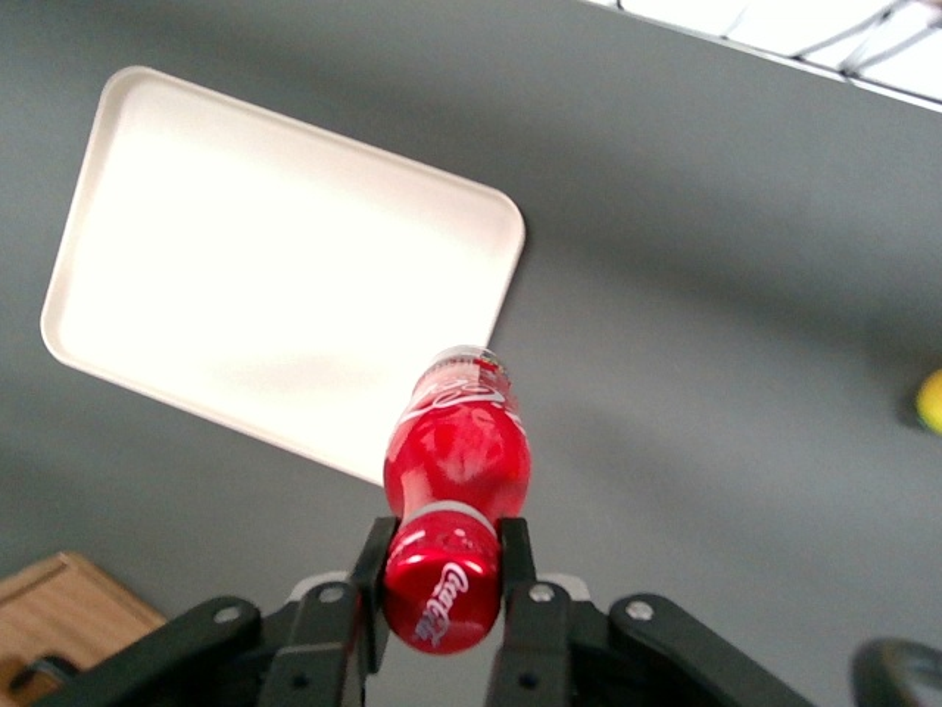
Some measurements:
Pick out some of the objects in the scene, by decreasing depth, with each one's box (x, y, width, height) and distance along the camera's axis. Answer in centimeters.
white rectangular tray: [41, 68, 483, 415]; 48.9 cm
brown wooden box: [0, 552, 165, 155]; 47.1 cm

